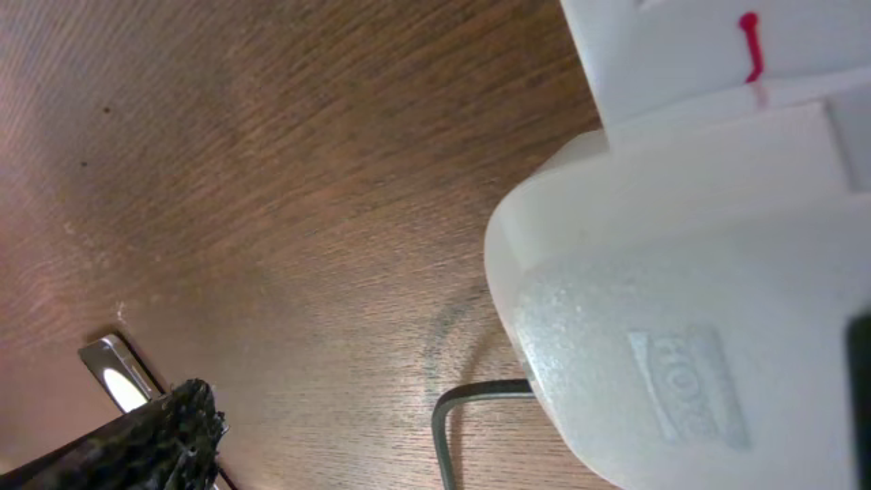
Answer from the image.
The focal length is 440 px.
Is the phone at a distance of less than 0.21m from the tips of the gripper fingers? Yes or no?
no
